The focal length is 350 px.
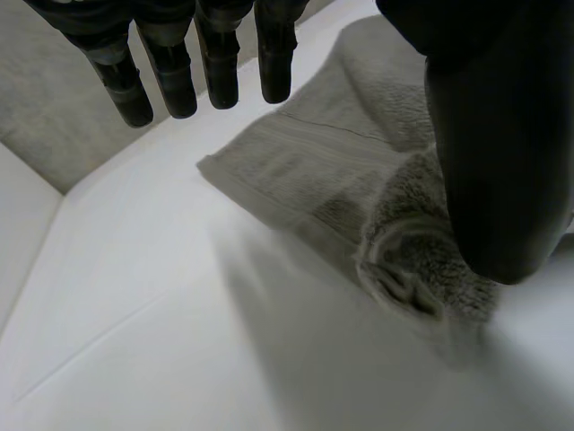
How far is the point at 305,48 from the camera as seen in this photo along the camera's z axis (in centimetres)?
61.3

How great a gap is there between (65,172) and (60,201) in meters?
0.060

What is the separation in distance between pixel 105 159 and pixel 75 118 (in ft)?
0.302

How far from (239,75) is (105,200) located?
336 mm

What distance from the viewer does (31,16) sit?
57.7 cm

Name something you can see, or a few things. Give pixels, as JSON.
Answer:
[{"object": "towel", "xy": [315, 153]}]

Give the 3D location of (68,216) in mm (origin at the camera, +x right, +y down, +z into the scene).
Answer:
(-371, -3, 591)

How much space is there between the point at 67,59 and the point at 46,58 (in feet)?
0.107

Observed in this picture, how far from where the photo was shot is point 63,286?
41.3cm

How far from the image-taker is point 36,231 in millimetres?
578

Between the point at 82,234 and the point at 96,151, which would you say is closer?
the point at 82,234

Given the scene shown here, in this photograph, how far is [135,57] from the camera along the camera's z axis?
64.9 centimetres

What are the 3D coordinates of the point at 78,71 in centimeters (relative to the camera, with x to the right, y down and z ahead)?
(-37.9, -26.7, 63.2)

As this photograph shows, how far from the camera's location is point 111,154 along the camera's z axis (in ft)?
2.348

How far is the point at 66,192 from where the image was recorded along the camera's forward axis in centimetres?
71.7

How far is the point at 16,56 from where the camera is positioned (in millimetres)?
594
